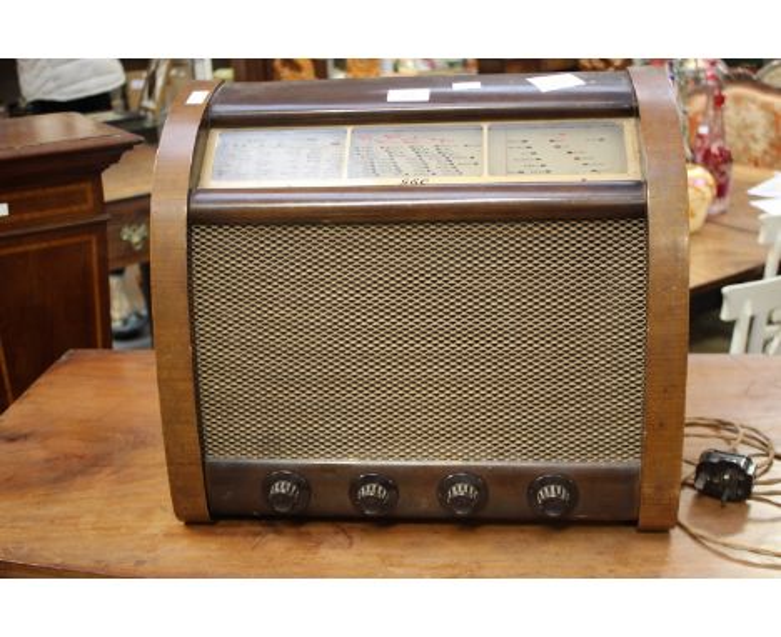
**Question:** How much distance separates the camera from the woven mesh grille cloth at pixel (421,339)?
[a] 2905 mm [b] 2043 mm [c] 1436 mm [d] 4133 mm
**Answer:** c

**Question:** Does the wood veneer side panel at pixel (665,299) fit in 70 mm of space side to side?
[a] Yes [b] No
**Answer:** a

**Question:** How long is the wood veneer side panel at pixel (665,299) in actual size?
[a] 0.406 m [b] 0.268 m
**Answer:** a

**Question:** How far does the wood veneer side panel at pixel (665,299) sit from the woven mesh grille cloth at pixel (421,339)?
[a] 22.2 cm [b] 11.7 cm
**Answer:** a

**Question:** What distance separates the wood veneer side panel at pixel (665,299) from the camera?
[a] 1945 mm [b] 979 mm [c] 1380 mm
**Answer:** c

